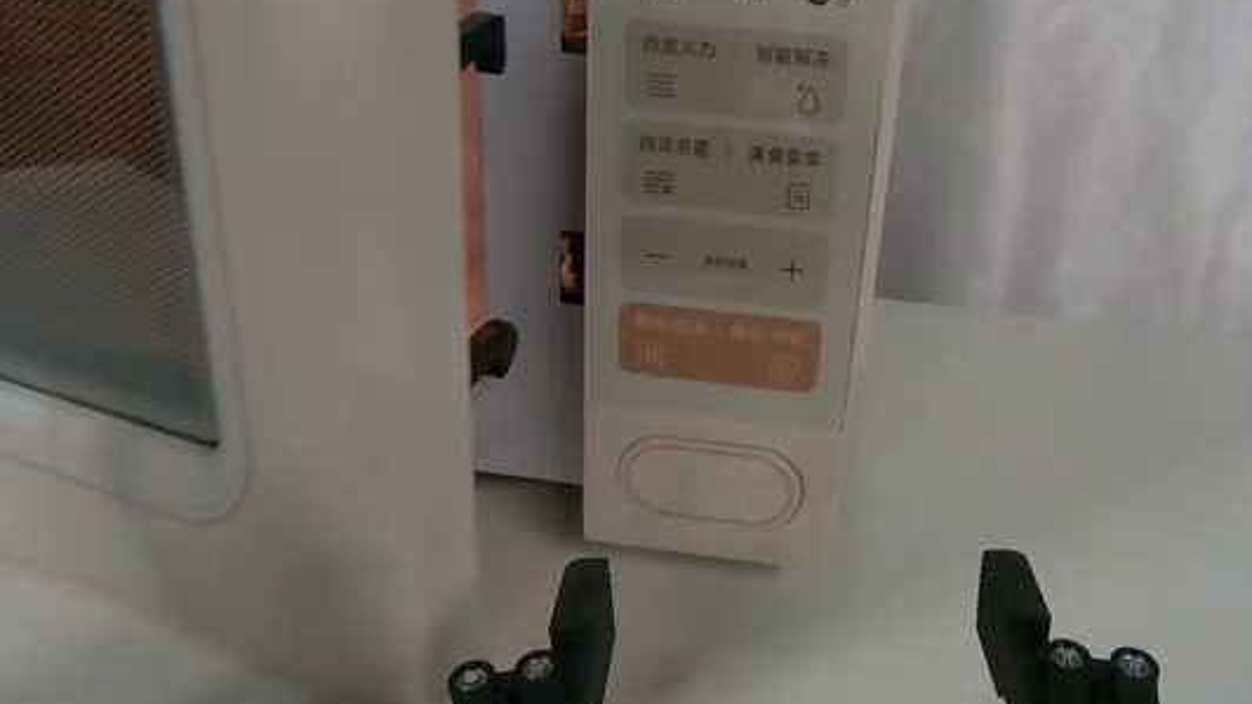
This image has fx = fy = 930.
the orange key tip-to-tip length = 5.9 centimetres
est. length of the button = 5.6 centimetres
